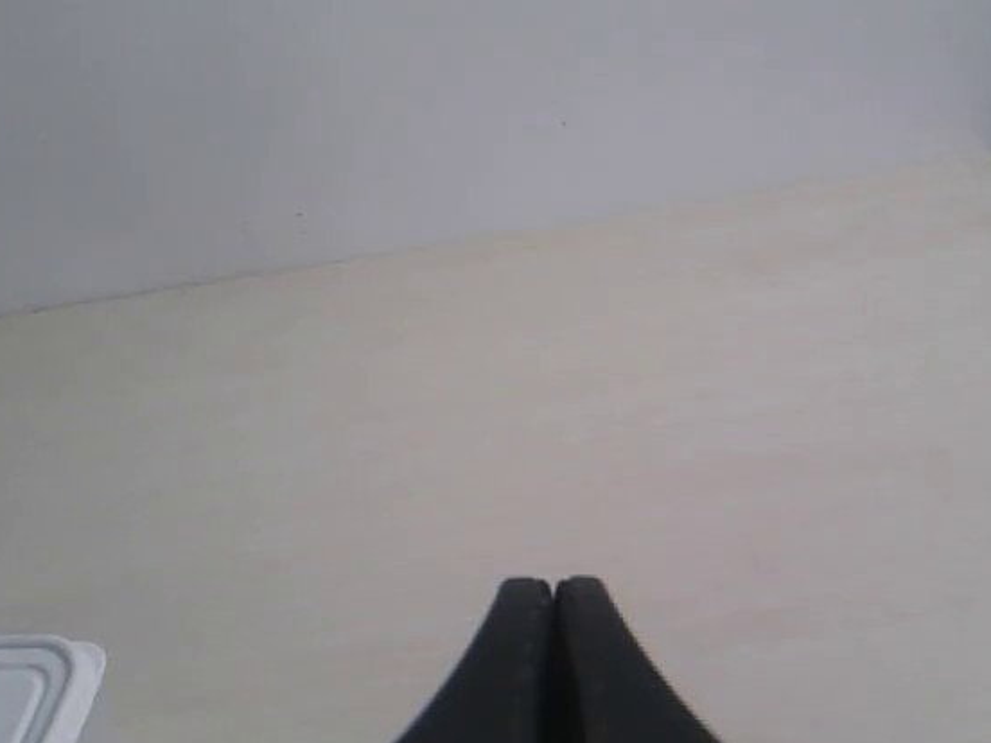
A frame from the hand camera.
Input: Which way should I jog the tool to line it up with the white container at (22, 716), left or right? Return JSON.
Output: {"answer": "left"}
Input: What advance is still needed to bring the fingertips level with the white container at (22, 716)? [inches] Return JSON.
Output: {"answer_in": 4.7}
